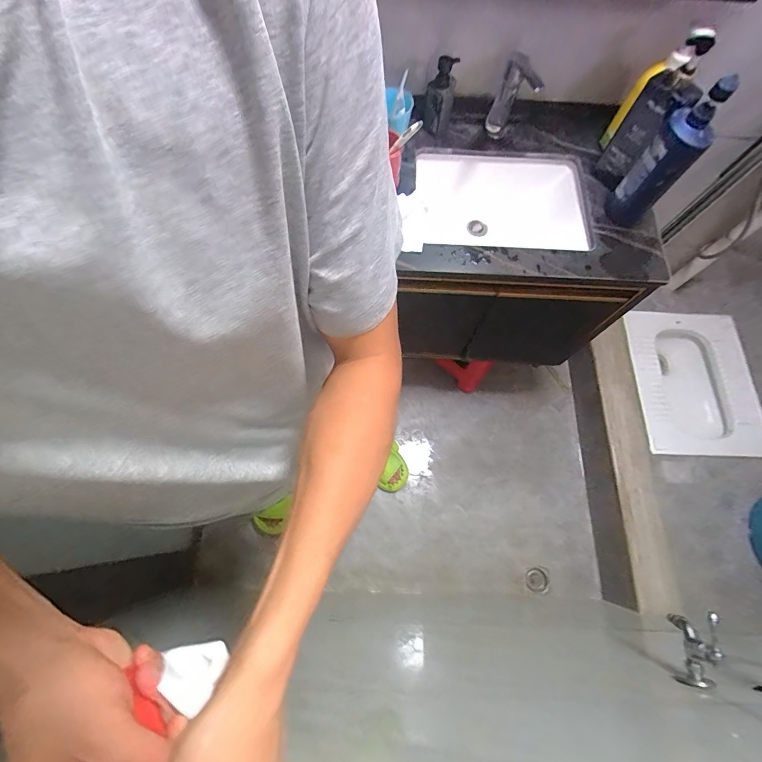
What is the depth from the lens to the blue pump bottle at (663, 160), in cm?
75.2
